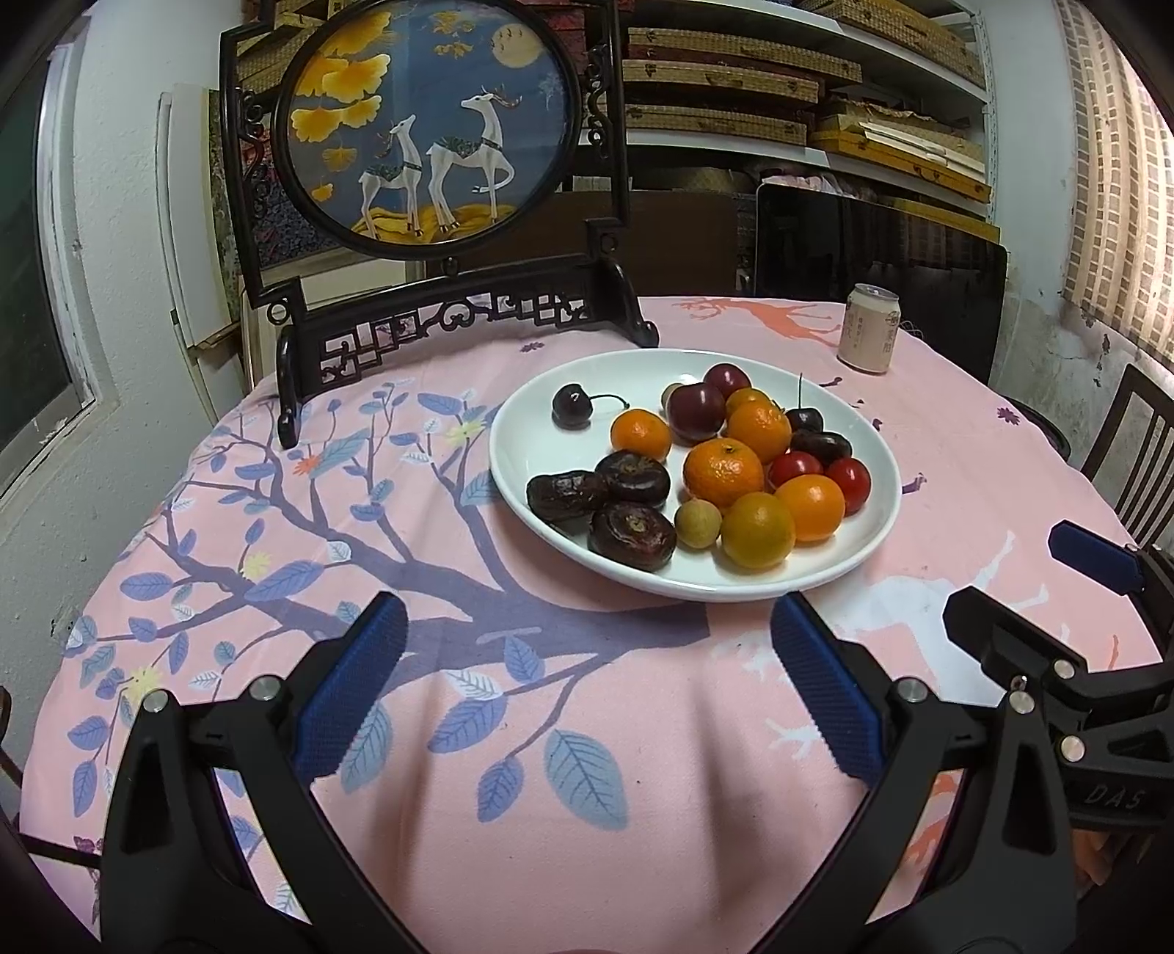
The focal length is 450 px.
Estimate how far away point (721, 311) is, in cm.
57.4
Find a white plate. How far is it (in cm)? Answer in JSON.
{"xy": [514, 419], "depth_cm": 29.2}
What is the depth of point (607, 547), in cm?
20.3
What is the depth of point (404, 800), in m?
0.13
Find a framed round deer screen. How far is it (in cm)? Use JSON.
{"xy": [434, 118], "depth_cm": 31.3}
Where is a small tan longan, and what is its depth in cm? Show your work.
Pixel: (695, 522)
Opposite edges: (688, 550), (705, 500)
Apparent size = √((705 − 688)² + (550 − 500)²) = 53 px
True size ≈ 2.6 cm
Distance from the camera = focal length × true size / apparent size = 450 × 2.6 / 53 = 22.1 cm
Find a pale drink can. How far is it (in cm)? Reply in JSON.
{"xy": [870, 329], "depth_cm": 39.8}
